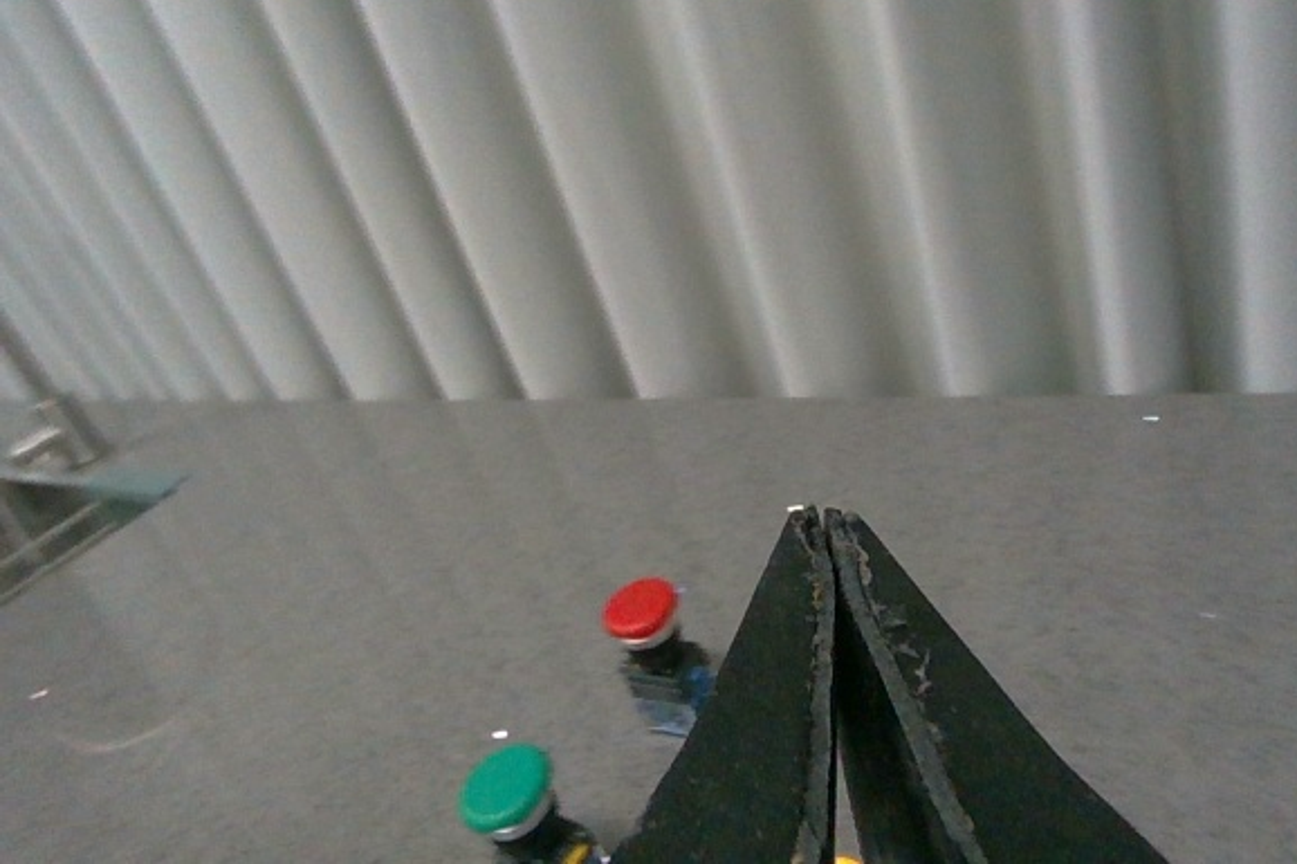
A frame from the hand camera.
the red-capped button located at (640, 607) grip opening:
0.03 m
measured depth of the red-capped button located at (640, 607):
0.42 m
